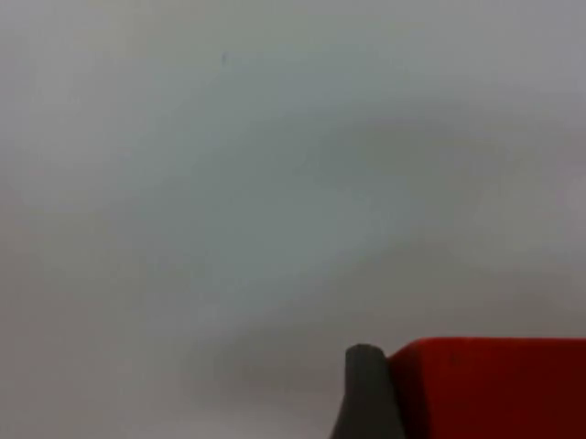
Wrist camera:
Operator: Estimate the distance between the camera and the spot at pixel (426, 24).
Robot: Approx. 8.7 in
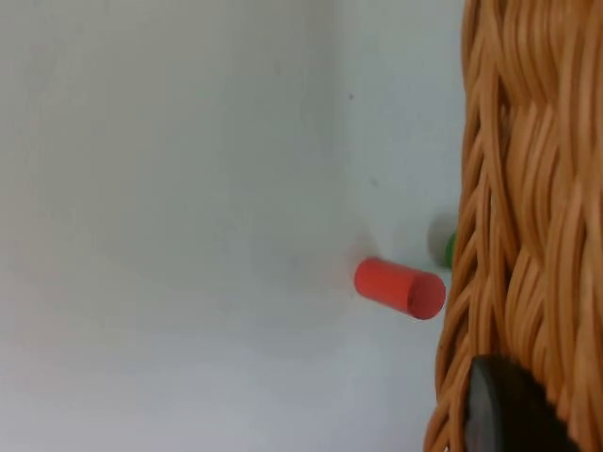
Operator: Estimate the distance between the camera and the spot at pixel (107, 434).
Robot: Approx. 13.2 in
